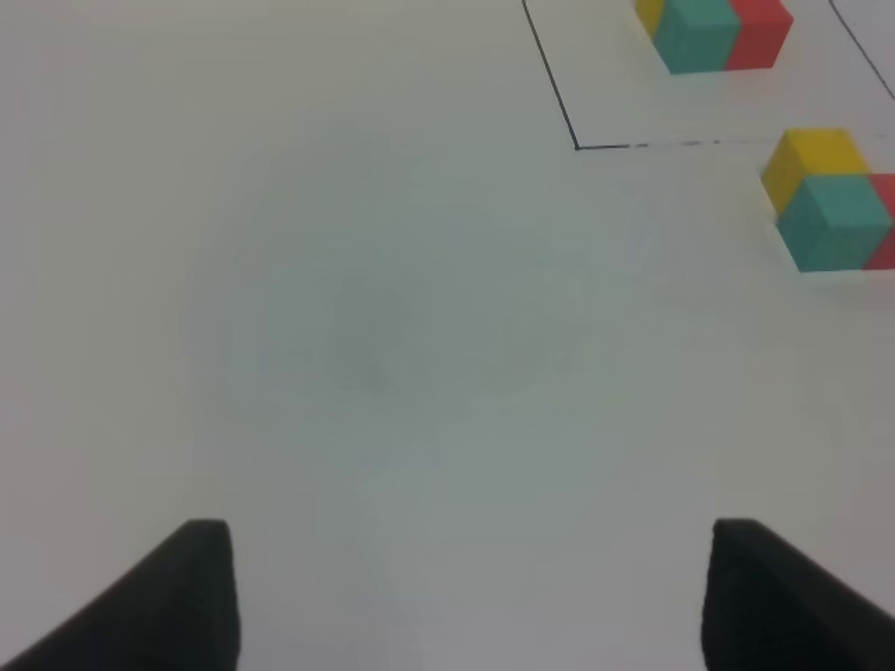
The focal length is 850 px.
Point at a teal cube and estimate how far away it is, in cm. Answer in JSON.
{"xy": [834, 224], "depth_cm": 45.7}
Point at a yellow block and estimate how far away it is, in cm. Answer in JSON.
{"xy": [806, 153], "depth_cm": 48.9}
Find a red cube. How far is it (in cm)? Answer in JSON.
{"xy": [762, 24], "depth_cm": 56.2}
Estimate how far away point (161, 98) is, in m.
0.521
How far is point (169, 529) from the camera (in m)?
0.356
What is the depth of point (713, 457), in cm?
40.2
